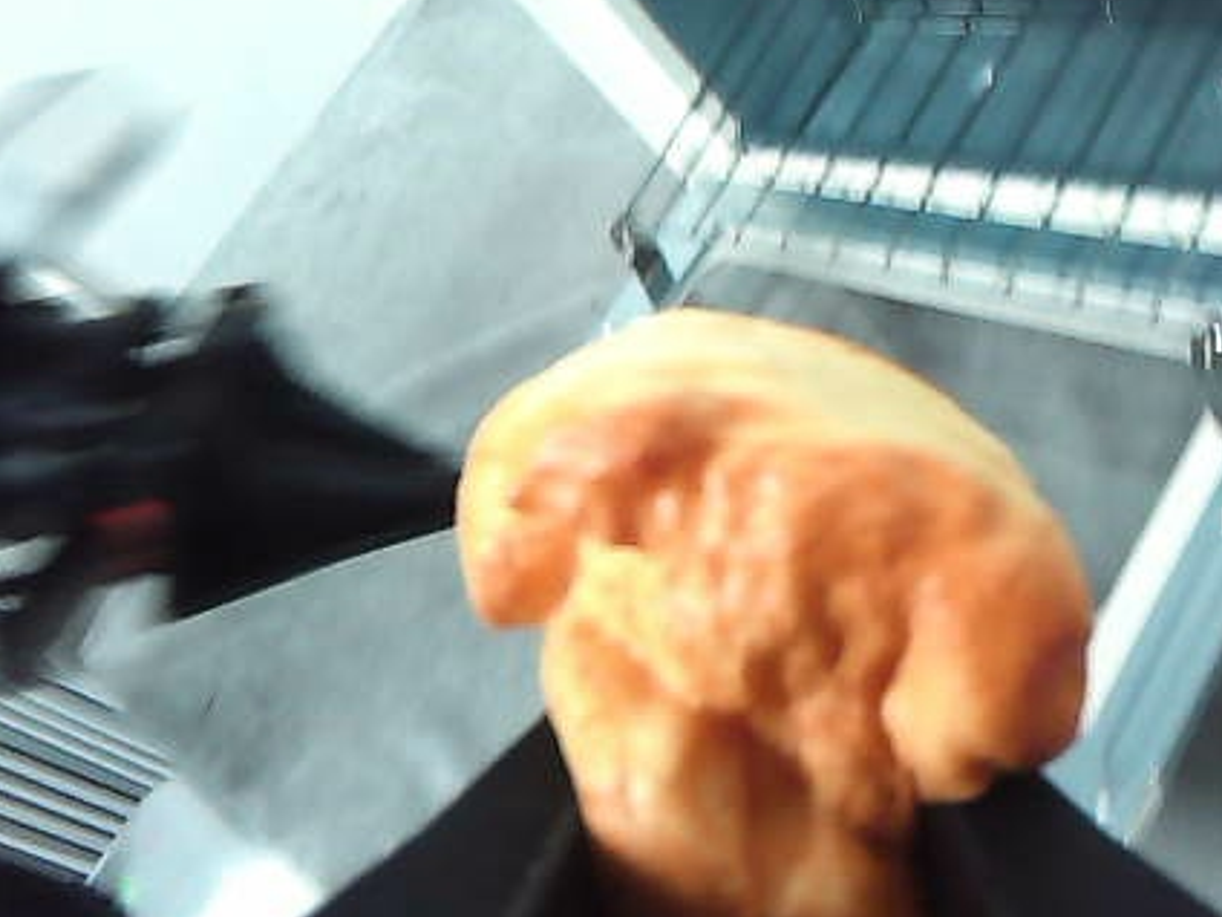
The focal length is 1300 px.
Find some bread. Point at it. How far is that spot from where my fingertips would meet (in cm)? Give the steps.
Where the fingertips would meet: at (762, 676), depth ≈ 12.3 cm
Bread: at (808, 592), depth ≈ 8.4 cm
Forward = object depth − fingertip depth = 8.4 − 12.3 = -3.9 cm
Right of the fingertips ≈ 0.3 cm
Down from the fingertips ≈ -1.5 cm
Straight-line distance = √(forward² + right² + down²) = √((-3.9)² + 0.3² + (-1.5)²) = 4.2 cm
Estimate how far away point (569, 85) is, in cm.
75.2
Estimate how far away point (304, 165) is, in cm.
90.1
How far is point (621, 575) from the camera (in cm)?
8.8
